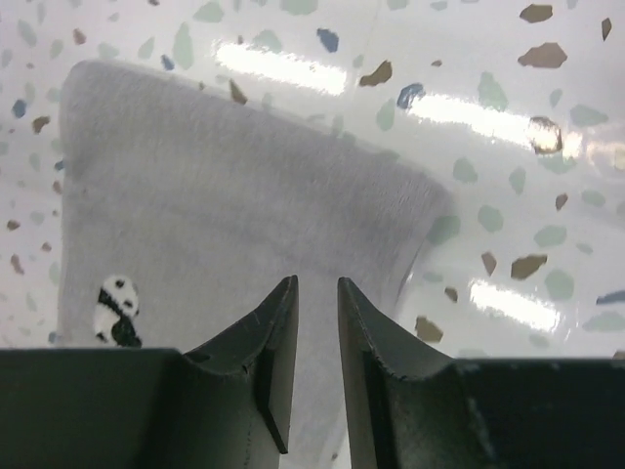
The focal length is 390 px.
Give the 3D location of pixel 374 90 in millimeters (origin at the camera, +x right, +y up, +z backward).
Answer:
(30, 84, -215)

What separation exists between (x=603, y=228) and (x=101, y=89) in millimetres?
324

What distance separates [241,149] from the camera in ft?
0.807

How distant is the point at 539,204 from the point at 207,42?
0.710ft

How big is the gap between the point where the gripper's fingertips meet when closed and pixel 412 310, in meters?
0.109

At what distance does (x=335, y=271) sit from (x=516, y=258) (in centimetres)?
10.5

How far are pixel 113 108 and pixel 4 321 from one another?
244mm

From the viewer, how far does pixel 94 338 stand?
12.83 inches

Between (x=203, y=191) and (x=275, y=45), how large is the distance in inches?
4.11

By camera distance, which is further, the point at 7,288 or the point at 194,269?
the point at 7,288

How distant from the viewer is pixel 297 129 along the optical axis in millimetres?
233

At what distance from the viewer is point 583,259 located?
0.204 m

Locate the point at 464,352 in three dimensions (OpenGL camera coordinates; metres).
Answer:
(0.088, -0.068, -0.234)

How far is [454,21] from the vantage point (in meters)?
0.195

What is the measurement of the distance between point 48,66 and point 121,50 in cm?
6.7

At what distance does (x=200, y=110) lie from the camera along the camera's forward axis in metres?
0.248

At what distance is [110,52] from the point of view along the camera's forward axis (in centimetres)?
25.8

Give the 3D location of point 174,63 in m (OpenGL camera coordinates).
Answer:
(-0.094, 0.115, -0.246)

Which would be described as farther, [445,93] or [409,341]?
[445,93]

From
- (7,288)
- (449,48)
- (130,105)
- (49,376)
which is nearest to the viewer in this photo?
(49,376)

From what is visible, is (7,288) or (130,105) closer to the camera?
(130,105)

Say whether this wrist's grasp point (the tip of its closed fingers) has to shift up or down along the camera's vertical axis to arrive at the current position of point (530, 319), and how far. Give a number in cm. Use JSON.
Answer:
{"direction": "down", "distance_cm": 2.7}

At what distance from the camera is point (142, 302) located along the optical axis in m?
0.301

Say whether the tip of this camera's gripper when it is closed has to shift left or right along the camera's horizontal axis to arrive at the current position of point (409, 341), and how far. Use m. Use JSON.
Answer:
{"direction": "right", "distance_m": 0.022}

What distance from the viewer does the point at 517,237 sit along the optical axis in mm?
211

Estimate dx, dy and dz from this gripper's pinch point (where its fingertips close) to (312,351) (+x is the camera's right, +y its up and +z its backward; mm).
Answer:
(-4, -59, -116)

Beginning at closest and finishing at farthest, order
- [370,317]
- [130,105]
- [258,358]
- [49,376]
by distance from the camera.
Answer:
[49,376] < [258,358] < [370,317] < [130,105]
